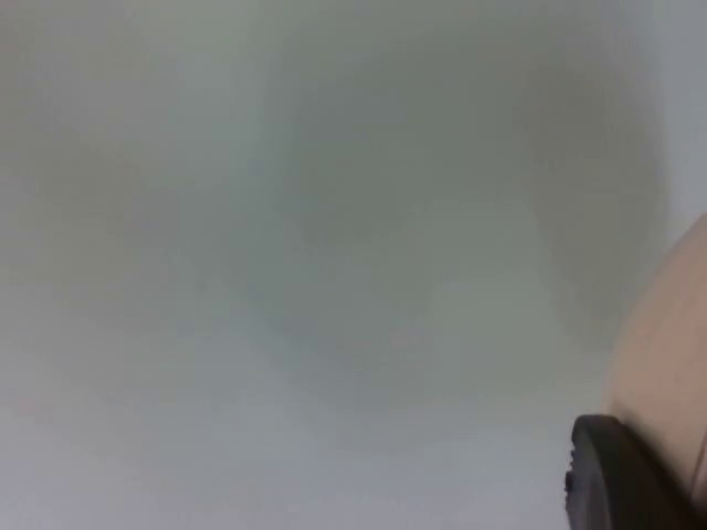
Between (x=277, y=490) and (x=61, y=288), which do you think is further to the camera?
(x=277, y=490)

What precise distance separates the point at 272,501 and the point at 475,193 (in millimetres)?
119

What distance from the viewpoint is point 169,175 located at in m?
0.20

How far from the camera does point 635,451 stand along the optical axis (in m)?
0.10

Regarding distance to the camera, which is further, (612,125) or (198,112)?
(612,125)

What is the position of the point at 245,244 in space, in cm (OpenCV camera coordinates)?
(-3.4, -1.0, 20.4)

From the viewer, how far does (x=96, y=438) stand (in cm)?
20.3

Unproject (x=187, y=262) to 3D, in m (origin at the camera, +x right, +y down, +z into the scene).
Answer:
(-0.051, -0.004, 0.201)

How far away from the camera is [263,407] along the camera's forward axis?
214mm

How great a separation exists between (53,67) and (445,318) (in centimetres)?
13.7

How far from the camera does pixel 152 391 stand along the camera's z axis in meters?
0.20

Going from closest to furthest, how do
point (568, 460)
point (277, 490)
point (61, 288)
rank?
point (61, 288), point (277, 490), point (568, 460)

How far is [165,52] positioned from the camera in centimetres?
19.1

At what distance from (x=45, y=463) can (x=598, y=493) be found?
16.4 centimetres

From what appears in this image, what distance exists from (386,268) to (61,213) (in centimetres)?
9.6

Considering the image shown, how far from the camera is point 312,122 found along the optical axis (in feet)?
0.67

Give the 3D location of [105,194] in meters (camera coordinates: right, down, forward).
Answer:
(-0.071, -0.023, 0.193)

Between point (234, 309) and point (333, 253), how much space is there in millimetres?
35

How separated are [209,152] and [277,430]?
0.09 metres

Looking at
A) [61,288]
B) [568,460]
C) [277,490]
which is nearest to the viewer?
[61,288]

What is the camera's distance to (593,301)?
23.5 cm

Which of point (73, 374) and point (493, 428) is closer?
point (73, 374)

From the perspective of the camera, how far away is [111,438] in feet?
0.67
